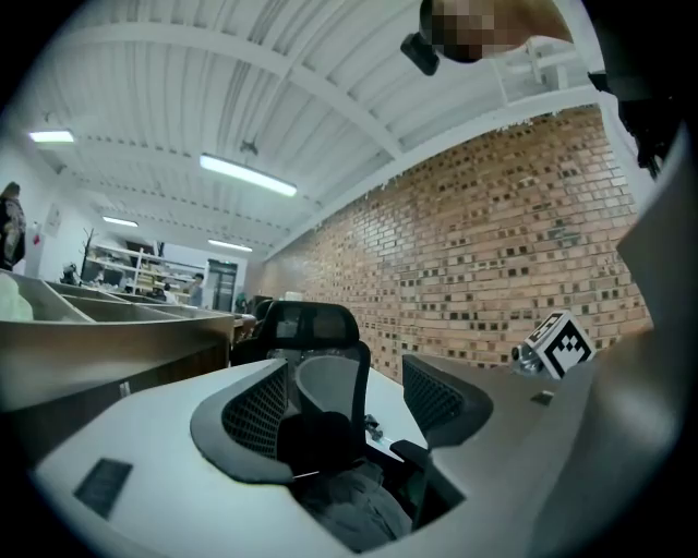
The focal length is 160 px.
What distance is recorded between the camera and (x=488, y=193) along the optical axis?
2.793 ft

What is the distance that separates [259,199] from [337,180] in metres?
1.612

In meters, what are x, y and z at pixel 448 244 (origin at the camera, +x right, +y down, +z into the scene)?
(0.725, -0.224, 1.050)

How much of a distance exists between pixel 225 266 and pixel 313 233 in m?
4.082

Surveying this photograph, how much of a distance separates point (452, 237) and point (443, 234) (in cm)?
7.1

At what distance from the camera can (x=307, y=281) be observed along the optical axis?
269.3 cm

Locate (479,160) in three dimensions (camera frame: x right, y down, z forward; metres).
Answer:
(1.009, -0.883, 0.891)

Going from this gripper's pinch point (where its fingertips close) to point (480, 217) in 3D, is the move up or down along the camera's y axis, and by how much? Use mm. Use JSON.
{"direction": "up", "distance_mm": 449}

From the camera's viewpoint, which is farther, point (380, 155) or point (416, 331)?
point (380, 155)

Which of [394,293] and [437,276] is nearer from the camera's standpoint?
[437,276]

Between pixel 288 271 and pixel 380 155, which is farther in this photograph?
pixel 288 271

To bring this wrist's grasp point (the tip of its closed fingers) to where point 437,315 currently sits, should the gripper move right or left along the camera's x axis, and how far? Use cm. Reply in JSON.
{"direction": "right", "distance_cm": 62.0}

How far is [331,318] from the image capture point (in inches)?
24.14

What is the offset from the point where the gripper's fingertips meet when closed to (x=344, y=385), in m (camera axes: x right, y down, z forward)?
(-0.020, 0.385, 0.476)

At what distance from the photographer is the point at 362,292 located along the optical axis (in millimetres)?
1645

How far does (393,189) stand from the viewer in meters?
1.546

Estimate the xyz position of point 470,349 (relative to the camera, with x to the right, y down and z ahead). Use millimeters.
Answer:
(762, 453, 823)

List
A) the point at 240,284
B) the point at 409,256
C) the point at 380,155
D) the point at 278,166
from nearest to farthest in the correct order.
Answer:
the point at 409,256, the point at 380,155, the point at 278,166, the point at 240,284

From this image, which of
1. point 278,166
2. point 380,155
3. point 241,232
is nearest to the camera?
point 380,155

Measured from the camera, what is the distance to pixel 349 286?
182.3 cm

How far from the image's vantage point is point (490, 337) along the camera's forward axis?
2.463ft

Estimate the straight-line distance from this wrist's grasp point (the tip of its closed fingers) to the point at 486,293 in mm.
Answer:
1095

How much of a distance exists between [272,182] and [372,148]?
4.210 ft

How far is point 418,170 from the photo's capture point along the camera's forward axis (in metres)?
1.330

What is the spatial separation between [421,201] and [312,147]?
1.480 meters

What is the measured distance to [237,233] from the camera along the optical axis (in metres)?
4.259

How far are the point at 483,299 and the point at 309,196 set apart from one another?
9.438ft
